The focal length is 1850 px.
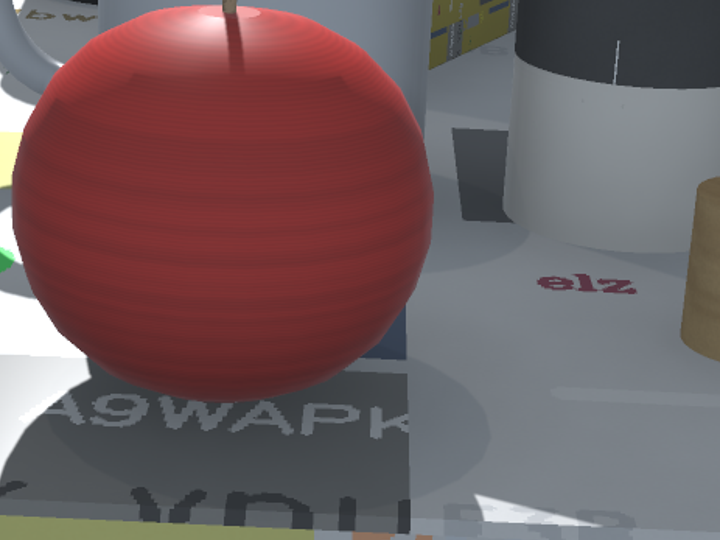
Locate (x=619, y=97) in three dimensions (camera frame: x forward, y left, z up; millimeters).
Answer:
(427, -60, 40)

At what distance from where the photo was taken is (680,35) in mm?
421

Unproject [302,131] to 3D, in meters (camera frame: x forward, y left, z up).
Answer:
(0.309, 0.010, 0.023)

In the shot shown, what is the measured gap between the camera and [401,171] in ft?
1.057

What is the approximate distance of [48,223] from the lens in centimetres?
31.6

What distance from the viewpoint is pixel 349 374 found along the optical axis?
36.0cm

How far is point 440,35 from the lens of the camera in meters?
0.606

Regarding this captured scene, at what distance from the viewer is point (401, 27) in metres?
0.438

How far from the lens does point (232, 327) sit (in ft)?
1.021

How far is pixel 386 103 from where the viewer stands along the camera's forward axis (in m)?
0.325

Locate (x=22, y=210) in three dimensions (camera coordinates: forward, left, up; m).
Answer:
(0.325, 0.059, 0.010)

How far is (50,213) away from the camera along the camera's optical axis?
0.316m

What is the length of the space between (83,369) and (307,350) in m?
0.057
